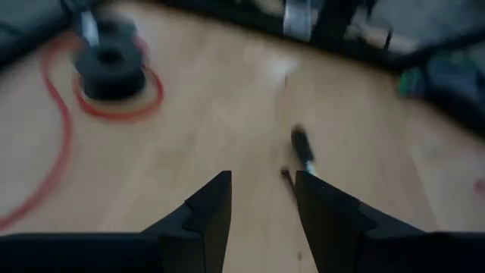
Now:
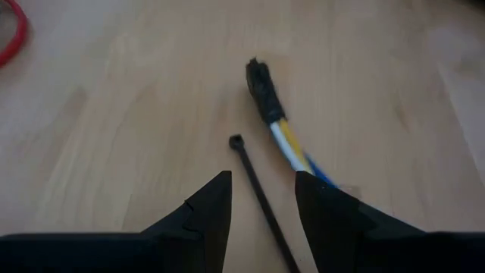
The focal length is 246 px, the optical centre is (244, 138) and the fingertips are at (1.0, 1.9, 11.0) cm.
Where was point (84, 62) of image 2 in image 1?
[194, 115]
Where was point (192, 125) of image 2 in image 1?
[257, 161]
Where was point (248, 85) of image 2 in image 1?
[292, 140]
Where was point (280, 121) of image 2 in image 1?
[312, 163]
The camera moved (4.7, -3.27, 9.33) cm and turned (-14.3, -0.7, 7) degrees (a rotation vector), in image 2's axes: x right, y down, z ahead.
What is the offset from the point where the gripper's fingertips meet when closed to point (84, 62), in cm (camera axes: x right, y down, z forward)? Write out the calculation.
Same point in image 1: (194, 115)
Lens distortion: small
Corrected for the turn = (194, 115) rotated by (14.3, 0.7, -7) degrees = (188, 57)
Disparity in x = 188 - 84 = 104 px
Pixels from centre = 188 - 244 = -56 px
Depth = (focal length * move right - pixels from centre * move ahead) / disparity = (246 * 4.7 - (-56) * 9.33) / 104 = (1156.2 - (-522.48)) / 104 = 1678.68 / 104 = 16.1 cm
Right of the camera = (x - centre x) * depth / focal length = (84 - 244) * 16.1 / 246 = -10.5 cm
Down from the camera = (y - centre y) * depth / focal length = (62 - 138) * 16.1 / 246 = -5.0 cm
From the fingertips = (right, down, depth) - fingertips = (-10.5, -5.0, 16.1) - (1.0, 1.9, 11.0) = (-11.5, -6.9, 5.1) cm
Between the fingers? no
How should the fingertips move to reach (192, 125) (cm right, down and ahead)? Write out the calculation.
Same point in image 1: (257, 161)
Lens distortion: small
Corrected for the turn = (257, 161) rotated by (14.3, 0.7, -7) degrees = (259, 97)
Disparity in x = 259 - 192 = 67 px
Pixels from centre = 259 - 244 = 15 px
Depth = (focal length * move right - pixels from centre * move ahead) / disparity = (246 * 4.7 - 15 * 9.33) / 67 = (1156.2 - 139.95) / 67 = 1016.25 / 67 = 15.2 cm
Right of the camera = (x - centre x) * depth / focal length = (192 - 244) * 15.2 / 246 = -3.2 cm
Down from the camera = (y - centre y) * depth / focal length = (125 - 138) * 15.2 / 246 = -0.8 cm
From the fingertips = (right, down, depth) - fingertips = (-3.2, -0.8, 15.2) - (1.0, 1.9, 11.0) = (-4.2, -2.7, 4.2) cm
Between the fingers? no
